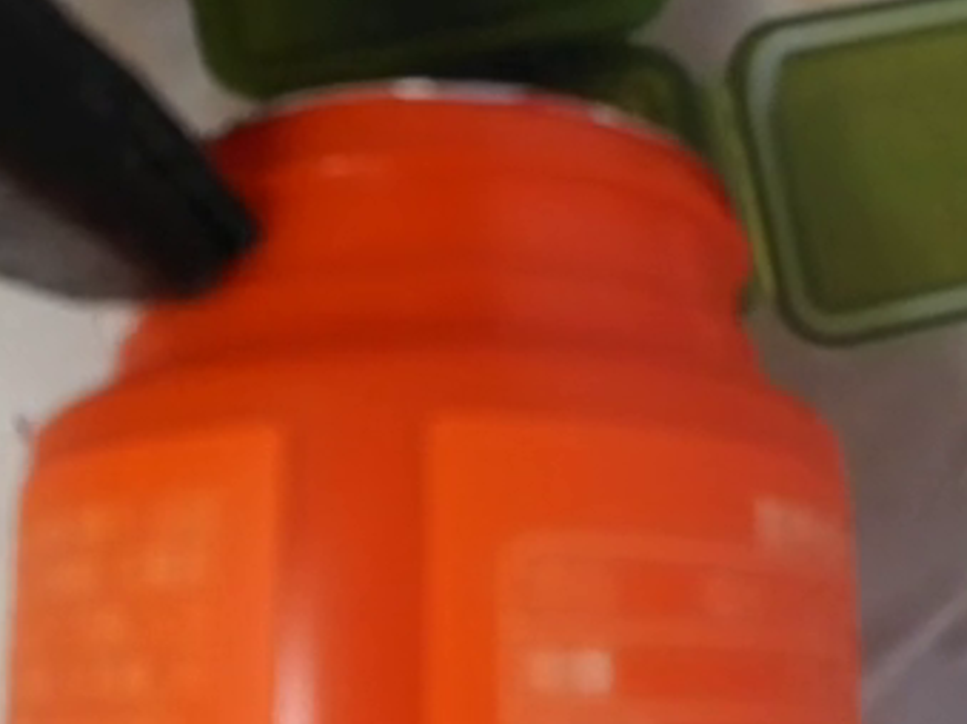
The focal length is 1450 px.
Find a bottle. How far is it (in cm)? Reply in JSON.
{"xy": [435, 634], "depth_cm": 6.4}
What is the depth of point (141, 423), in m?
0.073
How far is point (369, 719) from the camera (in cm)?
6.3
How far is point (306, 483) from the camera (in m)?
0.067
